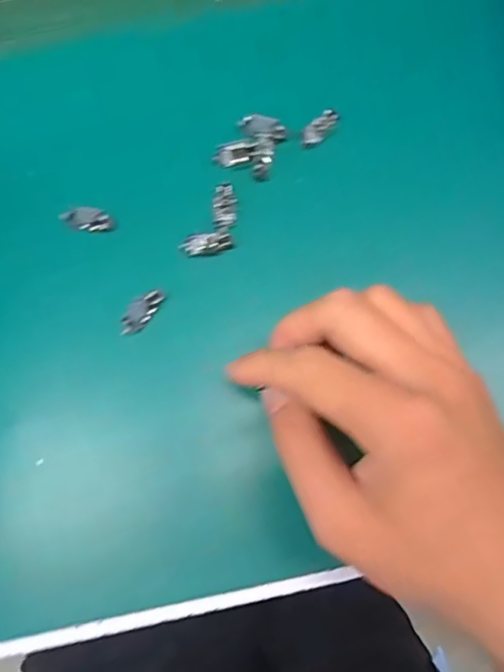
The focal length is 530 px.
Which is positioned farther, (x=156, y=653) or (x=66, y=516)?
(x=66, y=516)

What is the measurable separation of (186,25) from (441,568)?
0.343 m

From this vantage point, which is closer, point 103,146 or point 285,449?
point 285,449

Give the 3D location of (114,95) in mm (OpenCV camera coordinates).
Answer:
(-90, -158, 351)

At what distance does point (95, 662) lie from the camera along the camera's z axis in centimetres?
32.9

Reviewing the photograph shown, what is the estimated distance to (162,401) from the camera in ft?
1.388

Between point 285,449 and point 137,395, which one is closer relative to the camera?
point 285,449

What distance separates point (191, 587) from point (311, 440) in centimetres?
28.0

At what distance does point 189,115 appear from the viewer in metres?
0.373

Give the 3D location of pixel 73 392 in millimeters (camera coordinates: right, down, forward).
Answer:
(-131, 42, 391)

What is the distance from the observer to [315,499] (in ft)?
0.659

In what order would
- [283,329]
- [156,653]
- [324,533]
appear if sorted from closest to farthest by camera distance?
1. [324,533]
2. [283,329]
3. [156,653]

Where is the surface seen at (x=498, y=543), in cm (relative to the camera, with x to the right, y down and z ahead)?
(8.4, 7.0, 18.1)

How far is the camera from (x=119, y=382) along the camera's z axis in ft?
1.342

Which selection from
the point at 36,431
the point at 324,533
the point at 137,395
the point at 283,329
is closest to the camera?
the point at 324,533

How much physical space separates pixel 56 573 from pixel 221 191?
0.963 ft

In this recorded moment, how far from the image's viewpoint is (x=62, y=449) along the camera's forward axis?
15.22 inches

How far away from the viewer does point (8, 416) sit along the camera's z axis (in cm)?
36.0

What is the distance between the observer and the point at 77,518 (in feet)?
1.298

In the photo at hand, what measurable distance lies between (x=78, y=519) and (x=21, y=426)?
84mm

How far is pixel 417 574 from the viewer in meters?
0.187

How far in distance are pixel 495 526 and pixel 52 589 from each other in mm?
317

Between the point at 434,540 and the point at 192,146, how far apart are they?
1.001 feet
